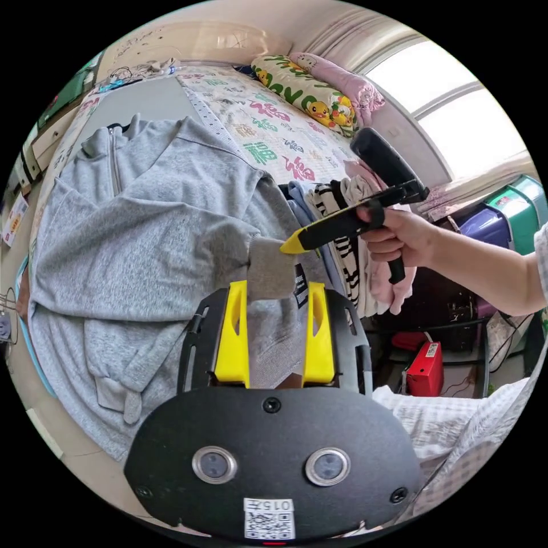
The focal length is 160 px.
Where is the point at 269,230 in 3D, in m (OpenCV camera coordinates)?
(-0.013, -0.102, 0.328)

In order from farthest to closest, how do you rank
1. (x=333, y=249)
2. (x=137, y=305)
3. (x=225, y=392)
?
1. (x=333, y=249)
2. (x=137, y=305)
3. (x=225, y=392)

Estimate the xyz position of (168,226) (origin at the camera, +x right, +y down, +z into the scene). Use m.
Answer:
(-0.186, -0.093, 0.235)

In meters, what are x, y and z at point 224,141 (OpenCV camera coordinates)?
(-0.138, -0.372, 0.323)

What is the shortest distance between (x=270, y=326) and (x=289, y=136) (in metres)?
0.719

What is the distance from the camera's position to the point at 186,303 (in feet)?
0.742

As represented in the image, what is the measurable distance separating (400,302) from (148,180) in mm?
673

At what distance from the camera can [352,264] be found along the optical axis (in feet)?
1.183

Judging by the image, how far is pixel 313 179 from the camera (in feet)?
1.581

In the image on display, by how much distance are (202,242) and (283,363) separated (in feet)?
0.877

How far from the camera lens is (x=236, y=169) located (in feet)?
1.068

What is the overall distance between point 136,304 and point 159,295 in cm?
4.2

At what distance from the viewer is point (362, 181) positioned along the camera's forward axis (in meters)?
0.279

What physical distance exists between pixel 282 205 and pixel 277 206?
1.6 cm

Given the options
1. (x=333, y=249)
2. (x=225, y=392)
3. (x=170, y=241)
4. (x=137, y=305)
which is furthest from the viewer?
(x=333, y=249)

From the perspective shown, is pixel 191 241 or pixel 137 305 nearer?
pixel 137 305

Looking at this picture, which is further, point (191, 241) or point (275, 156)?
point (275, 156)

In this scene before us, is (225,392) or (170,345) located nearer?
(225,392)

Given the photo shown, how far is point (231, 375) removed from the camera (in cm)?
6.1

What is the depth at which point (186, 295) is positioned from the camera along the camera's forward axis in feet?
0.751

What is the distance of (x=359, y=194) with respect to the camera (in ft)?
0.962

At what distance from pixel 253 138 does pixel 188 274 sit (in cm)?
49.8

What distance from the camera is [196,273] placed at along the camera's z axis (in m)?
0.243
